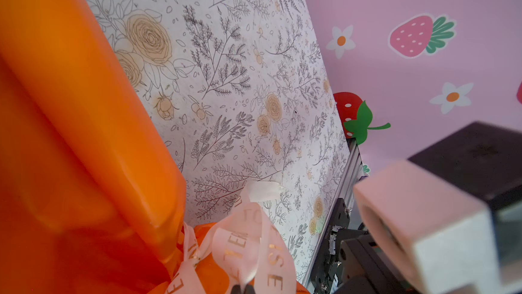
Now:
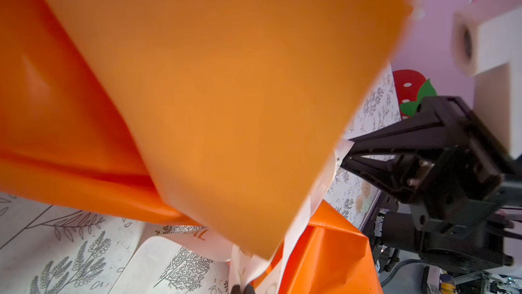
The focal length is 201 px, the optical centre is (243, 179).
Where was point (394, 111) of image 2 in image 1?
[338, 131]
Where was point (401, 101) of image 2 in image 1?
[344, 120]
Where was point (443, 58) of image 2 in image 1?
[373, 83]
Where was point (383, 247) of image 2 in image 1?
[339, 261]
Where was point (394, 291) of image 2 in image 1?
out of view
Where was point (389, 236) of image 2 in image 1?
[342, 253]
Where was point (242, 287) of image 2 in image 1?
on the gripper
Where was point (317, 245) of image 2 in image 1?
out of view
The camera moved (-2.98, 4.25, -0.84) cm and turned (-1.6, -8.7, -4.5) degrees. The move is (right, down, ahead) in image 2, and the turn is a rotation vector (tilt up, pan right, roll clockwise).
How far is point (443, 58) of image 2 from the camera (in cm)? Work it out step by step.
Same point in image 1: (373, 83)
Lens distortion: small, but non-square pixels can throw off triangulation
Estimated depth ≈ 42.9 cm
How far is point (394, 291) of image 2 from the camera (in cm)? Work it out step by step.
Same point in image 1: out of view, so can't triangulate
Estimated depth ≈ 46.6 cm
